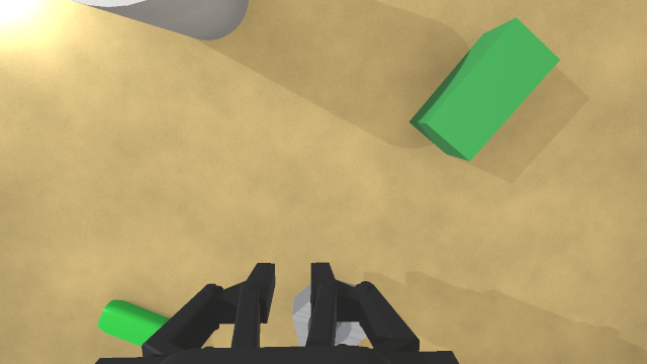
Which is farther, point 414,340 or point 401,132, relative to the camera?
point 401,132

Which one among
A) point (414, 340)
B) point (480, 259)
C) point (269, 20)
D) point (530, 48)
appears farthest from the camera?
point (480, 259)

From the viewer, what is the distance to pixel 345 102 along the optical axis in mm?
194

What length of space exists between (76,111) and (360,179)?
163 mm

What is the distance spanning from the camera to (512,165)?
0.203 meters

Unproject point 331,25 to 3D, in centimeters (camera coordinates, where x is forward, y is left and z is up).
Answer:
(18.7, -0.4, 8.4)

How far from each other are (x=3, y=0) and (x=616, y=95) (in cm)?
33.6

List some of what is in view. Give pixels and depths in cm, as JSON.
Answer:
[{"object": "plug", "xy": [130, 321], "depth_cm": 20.2}, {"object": "block", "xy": [484, 89], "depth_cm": 16.3}]

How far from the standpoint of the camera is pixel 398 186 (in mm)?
204

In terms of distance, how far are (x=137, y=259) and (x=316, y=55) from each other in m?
0.159

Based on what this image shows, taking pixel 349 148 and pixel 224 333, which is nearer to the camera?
pixel 349 148

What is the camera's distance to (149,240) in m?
0.207

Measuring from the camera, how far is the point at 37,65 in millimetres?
188

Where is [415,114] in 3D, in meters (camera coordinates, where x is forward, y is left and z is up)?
(0.194, -0.052, 0.038)

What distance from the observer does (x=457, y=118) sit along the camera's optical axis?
0.166 metres

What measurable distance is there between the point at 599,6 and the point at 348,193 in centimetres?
16.9

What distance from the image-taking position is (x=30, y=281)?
0.211m

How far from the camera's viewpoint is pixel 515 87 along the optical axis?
0.536 feet
